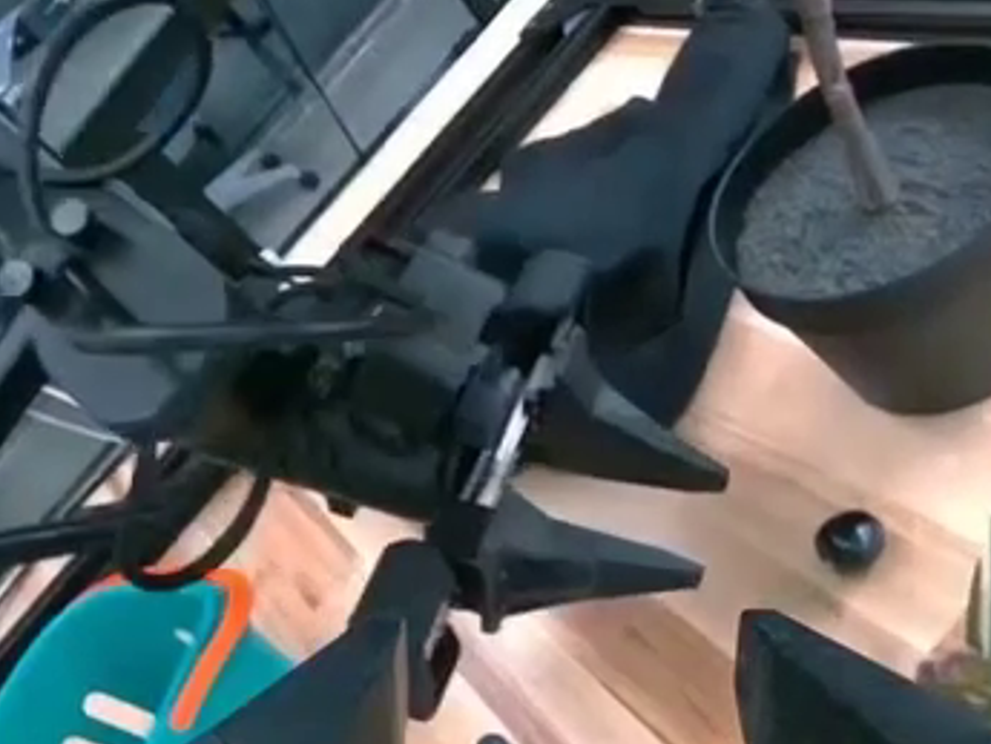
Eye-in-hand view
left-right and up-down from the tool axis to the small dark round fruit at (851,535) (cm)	12.3 right; 8.3 down
